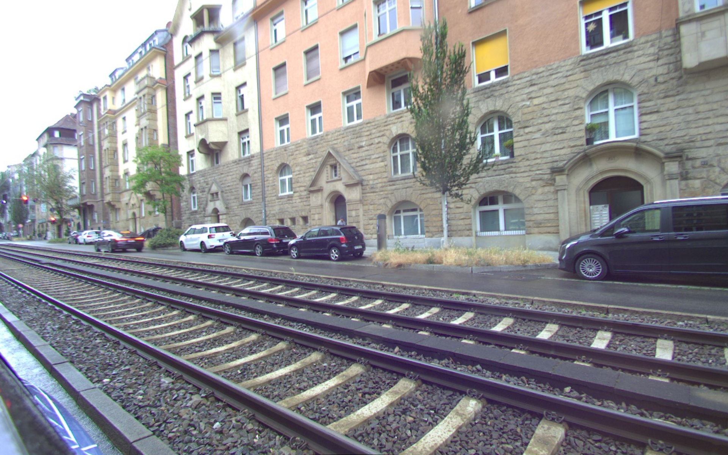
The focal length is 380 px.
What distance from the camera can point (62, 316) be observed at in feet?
23.2

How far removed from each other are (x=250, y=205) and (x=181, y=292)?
1927cm

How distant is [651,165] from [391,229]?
430 inches

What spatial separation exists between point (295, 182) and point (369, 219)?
6.47 m

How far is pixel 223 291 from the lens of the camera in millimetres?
9127

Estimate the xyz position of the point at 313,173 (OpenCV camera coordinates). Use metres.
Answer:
(-2.74, -3.12, 22.91)

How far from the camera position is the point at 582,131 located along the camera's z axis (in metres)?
13.6

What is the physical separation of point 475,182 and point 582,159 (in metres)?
4.06

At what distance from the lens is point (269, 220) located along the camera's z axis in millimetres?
25908

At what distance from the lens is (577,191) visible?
1372cm

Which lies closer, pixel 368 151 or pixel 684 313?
pixel 684 313

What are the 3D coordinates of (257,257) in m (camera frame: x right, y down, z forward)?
(-5.08, 1.53, 19.01)

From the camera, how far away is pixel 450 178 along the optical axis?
12661 millimetres

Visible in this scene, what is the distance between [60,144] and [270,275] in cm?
7779

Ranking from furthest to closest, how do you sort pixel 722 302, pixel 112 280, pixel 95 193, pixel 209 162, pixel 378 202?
pixel 95 193, pixel 209 162, pixel 378 202, pixel 112 280, pixel 722 302

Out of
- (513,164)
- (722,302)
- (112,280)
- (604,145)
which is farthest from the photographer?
(513,164)

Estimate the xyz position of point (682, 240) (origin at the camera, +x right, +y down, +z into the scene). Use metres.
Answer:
(7.04, 0.29, 8.21)

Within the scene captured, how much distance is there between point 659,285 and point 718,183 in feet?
18.0

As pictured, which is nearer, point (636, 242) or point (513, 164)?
point (636, 242)

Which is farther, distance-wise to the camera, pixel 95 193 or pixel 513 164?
pixel 95 193

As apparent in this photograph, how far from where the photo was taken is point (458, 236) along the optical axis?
16763mm

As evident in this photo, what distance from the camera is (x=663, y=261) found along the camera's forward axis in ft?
27.9

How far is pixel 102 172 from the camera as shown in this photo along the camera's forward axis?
164 feet
